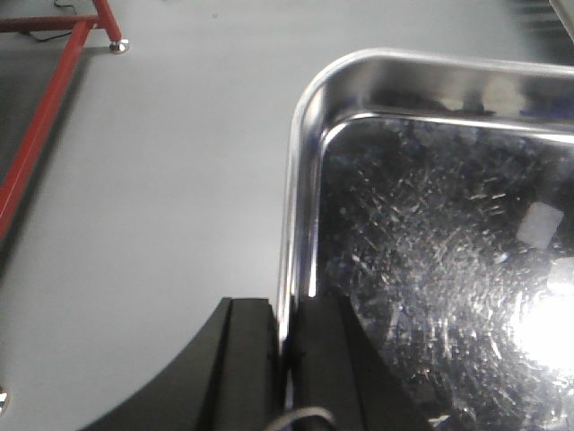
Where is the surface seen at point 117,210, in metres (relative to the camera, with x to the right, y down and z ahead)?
(-0.498, 0.046, 1.389)

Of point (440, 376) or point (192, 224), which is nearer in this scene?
point (440, 376)

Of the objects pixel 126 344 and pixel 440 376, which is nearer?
pixel 440 376

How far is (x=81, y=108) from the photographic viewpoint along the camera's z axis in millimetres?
1744

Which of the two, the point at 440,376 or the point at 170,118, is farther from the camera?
the point at 170,118

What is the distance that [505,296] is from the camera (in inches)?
6.72

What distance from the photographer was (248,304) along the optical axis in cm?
11.5

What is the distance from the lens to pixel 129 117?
5.339 ft

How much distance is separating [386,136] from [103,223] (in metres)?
1.27

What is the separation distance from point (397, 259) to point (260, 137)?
143.6 centimetres

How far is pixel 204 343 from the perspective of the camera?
9.9 cm

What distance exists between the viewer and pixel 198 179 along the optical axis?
1466 millimetres

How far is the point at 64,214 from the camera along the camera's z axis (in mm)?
1430

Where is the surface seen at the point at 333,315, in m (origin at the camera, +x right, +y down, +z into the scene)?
(0.014, 0.030, 0.112)

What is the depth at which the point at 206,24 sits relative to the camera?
202.5 cm

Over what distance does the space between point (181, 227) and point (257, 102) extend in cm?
59.6

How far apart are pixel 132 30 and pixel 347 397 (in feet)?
7.19

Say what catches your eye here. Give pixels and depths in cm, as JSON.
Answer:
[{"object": "silver tray", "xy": [430, 252], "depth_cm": 18.2}, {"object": "grey floor", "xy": [153, 180], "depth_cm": 144.4}]
